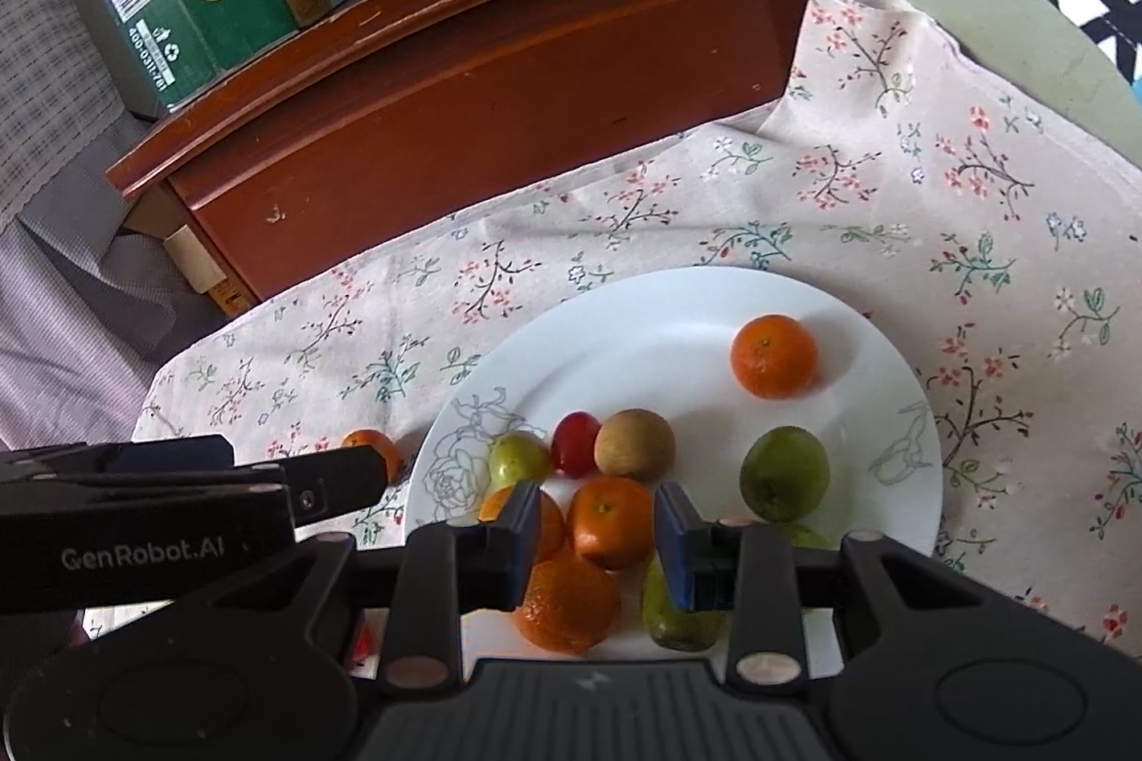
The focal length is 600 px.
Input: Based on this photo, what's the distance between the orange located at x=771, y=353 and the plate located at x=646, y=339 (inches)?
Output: 2.7
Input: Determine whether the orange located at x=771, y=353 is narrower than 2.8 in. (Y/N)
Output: Y
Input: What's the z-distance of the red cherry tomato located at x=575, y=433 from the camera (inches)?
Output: 8.9
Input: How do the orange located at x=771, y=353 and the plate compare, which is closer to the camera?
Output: orange
